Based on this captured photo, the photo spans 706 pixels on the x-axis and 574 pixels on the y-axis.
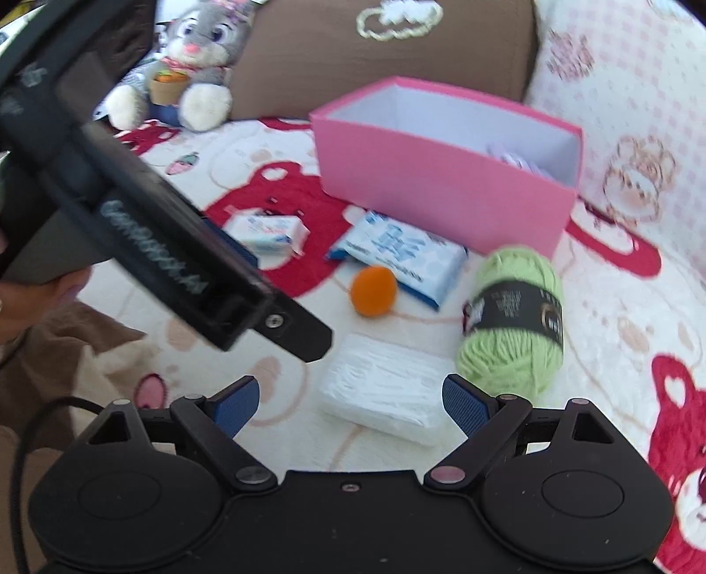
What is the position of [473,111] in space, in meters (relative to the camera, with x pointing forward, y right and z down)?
(0.385, 0.176, -0.277)

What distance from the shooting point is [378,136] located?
292 millimetres

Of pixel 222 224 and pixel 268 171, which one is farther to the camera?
pixel 268 171

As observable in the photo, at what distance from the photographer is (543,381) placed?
0.19m

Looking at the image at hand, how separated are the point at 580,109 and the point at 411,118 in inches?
10.38

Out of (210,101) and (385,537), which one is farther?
(210,101)

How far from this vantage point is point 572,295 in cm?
27.9

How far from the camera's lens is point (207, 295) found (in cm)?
8.4

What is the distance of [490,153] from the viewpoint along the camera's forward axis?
41.8cm

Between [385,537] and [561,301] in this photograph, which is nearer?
[385,537]

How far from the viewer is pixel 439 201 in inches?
12.15

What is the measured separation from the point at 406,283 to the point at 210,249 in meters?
0.23

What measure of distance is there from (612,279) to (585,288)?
0.05 metres

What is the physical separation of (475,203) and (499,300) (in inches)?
4.65

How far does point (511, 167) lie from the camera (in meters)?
0.23

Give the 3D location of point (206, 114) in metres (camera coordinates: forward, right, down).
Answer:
(0.576, -0.311, -0.416)

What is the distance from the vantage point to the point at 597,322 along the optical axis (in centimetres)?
25.7

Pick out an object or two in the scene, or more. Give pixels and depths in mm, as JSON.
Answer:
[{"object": "pink box", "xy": [441, 194], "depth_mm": 301}, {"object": "floss box", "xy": [384, 392], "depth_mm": 216}, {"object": "grey bunny plush", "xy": [190, 66], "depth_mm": 530}, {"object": "yarn", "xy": [512, 326], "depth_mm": 195}]
